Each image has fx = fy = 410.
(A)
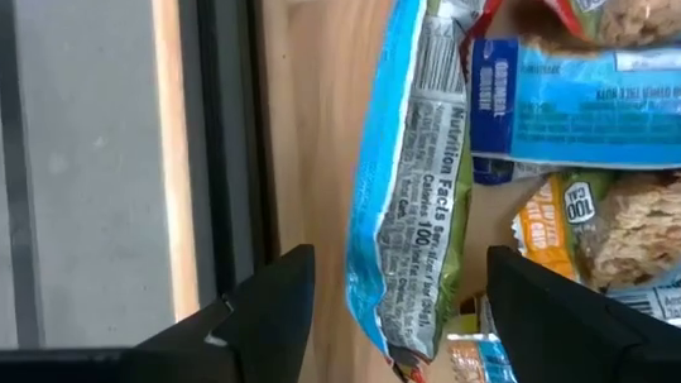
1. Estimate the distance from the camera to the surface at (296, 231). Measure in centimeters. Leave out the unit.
13.5
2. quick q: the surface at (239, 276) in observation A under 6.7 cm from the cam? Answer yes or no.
No.
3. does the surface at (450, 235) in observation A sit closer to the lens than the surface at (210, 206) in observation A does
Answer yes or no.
Yes.
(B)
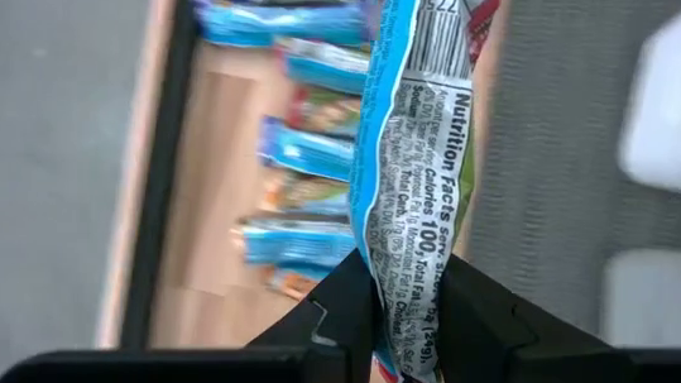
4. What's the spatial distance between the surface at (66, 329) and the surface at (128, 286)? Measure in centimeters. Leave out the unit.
114.4
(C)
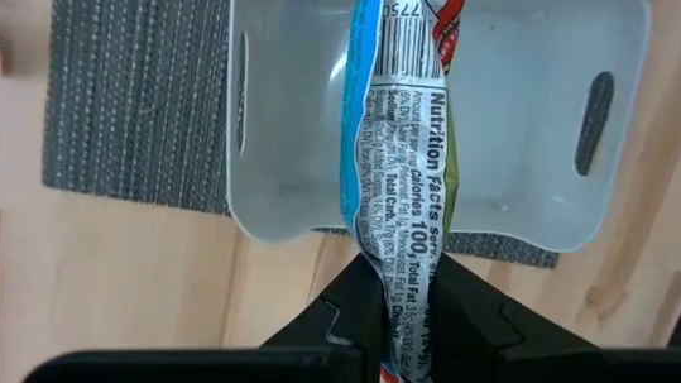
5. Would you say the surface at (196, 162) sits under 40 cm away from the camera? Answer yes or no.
Yes.
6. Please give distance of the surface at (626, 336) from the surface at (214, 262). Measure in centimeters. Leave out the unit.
34.2
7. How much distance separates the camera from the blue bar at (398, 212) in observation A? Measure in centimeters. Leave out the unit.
10.4
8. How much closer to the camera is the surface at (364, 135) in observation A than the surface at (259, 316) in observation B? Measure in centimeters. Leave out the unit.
21.9
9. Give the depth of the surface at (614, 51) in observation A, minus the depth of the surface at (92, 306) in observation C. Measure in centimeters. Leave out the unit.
-18.7
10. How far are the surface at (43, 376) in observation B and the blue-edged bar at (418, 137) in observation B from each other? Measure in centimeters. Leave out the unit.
7.1
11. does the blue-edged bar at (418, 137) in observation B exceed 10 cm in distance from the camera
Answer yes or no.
No.
